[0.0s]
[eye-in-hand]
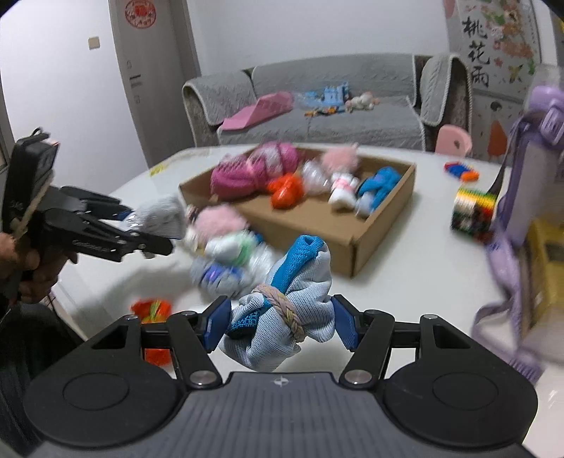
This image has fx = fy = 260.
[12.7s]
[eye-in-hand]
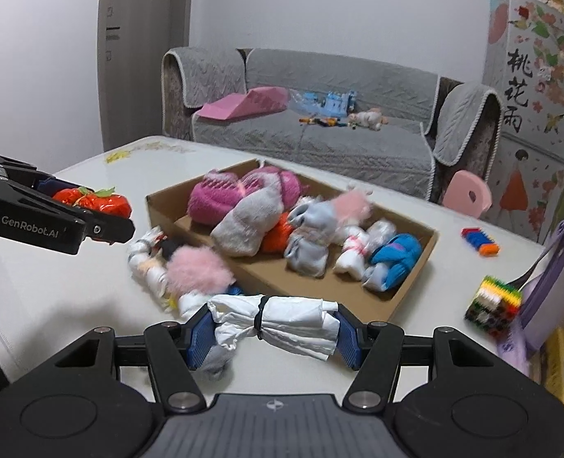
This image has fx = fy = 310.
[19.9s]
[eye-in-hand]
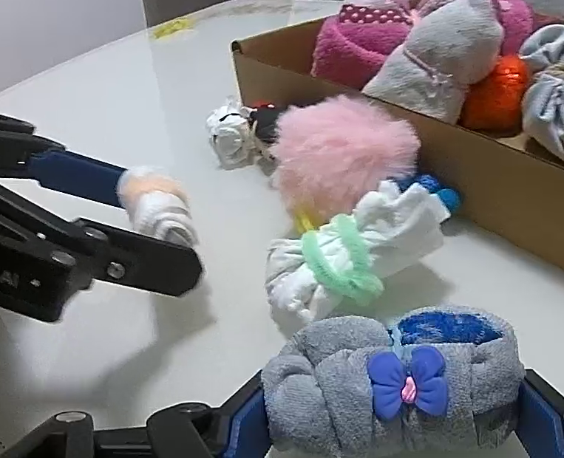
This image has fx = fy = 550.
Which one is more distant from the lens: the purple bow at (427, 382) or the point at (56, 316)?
point at (56, 316)

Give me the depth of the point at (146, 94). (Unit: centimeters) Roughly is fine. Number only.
47

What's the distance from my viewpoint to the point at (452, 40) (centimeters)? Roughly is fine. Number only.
27

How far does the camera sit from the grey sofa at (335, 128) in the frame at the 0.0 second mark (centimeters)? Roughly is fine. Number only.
114

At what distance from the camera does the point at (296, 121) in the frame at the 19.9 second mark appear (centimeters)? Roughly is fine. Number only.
24

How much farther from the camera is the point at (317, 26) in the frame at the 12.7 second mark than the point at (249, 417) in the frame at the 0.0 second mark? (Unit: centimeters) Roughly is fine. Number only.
151

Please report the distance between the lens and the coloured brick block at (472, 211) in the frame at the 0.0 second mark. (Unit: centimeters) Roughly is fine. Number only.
24

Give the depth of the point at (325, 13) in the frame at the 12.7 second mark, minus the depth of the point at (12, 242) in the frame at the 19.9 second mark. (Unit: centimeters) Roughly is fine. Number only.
136

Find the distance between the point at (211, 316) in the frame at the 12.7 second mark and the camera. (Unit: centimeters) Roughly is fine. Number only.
12

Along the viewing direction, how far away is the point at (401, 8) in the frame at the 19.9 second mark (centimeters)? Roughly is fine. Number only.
34

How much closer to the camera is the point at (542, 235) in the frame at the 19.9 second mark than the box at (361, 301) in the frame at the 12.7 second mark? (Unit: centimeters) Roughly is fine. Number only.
11

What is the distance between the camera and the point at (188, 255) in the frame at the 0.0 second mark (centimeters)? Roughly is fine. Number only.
33

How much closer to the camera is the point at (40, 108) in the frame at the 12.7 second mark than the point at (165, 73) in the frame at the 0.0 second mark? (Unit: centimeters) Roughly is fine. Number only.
57

